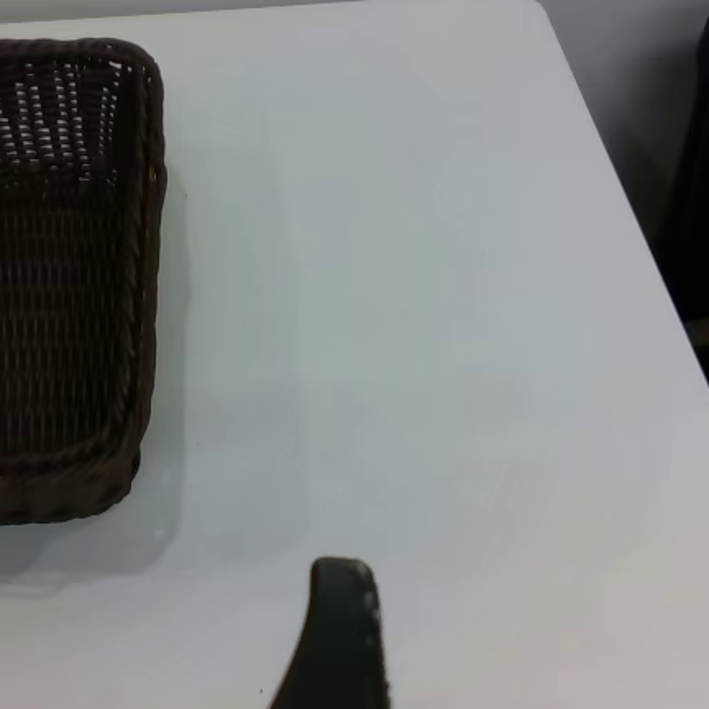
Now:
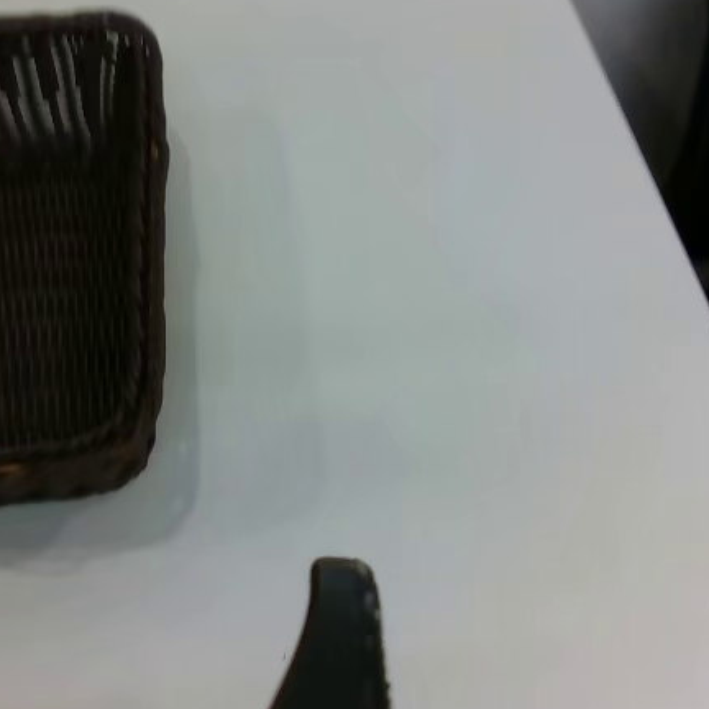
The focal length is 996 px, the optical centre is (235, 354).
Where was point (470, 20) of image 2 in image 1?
[466, 69]
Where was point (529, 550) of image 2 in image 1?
[513, 588]
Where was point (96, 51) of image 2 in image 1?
[98, 79]
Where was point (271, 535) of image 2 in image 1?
[254, 564]
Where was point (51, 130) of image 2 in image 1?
[50, 155]
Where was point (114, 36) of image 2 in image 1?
[116, 65]
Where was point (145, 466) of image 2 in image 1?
[128, 492]
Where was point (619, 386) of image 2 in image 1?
[606, 428]
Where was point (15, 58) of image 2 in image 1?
[18, 83]
